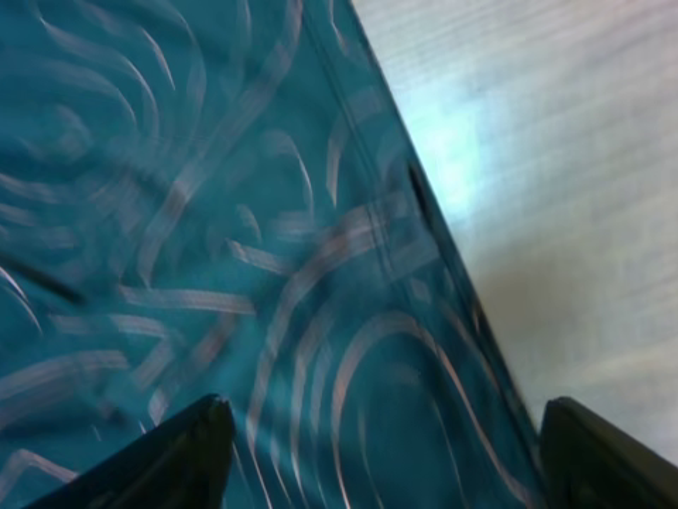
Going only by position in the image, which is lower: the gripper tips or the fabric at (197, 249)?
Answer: the gripper tips
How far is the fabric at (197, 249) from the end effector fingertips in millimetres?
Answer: 127 millimetres
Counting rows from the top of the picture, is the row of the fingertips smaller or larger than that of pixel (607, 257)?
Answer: larger
